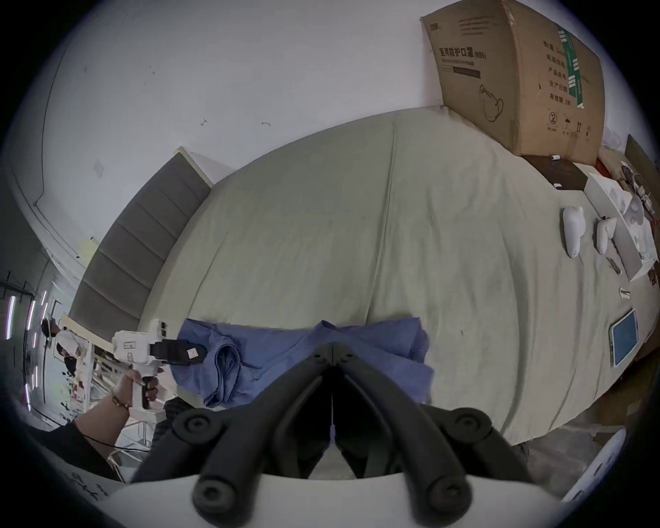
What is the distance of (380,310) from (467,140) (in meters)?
0.579

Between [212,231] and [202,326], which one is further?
[212,231]

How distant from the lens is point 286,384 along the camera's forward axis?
69 millimetres

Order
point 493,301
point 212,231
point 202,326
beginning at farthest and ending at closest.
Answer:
1. point 212,231
2. point 202,326
3. point 493,301

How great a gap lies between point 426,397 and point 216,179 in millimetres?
1508

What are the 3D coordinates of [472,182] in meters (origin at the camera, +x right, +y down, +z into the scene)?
(0.307, -0.177, 0.325)

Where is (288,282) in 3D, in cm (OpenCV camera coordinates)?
(-7.7, 3.3, 35.5)

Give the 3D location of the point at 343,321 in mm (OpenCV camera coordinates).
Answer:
(19, 83, 273)

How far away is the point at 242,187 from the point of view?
77.9cm

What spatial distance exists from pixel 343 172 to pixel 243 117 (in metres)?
0.799

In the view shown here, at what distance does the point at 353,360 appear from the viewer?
86 mm

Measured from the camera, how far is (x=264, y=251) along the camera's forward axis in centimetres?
43.6

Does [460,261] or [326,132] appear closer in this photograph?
[460,261]

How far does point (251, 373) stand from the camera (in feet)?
0.868

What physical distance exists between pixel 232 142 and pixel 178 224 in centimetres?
57.0

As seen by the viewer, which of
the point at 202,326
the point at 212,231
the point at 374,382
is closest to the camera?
the point at 374,382

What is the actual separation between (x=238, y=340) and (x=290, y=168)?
615 millimetres

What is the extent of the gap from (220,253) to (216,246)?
6.3cm

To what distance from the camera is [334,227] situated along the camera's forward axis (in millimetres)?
391

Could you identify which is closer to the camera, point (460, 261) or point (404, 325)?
point (404, 325)

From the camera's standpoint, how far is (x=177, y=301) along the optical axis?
1.615 ft

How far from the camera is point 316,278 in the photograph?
33.6 cm

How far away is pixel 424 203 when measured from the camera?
1.116ft
